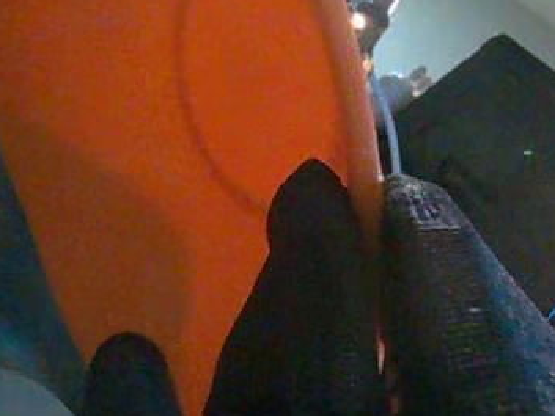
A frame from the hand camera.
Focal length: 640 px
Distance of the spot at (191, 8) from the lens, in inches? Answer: 6.4 in
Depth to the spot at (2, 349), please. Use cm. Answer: 58.4 cm
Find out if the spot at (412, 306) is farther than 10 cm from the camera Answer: No
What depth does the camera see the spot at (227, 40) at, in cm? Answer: 15.9 cm
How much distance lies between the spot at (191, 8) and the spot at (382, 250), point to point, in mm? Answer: 106 mm
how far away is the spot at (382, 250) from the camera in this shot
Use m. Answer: 0.080 m
